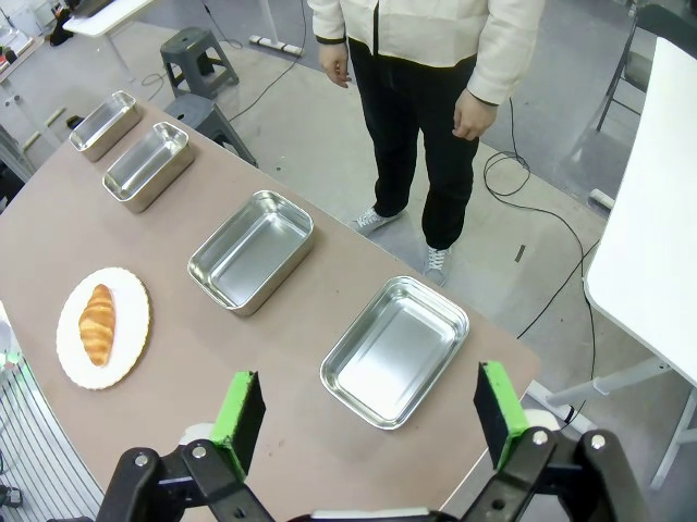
Looking through the camera, pixel (463, 127) is about 30.2 in away.
Looking through the camera, pixel (146, 297) is about 23.5 in away.
Looking through the camera, pixel (68, 431) is about 20.4 in away.
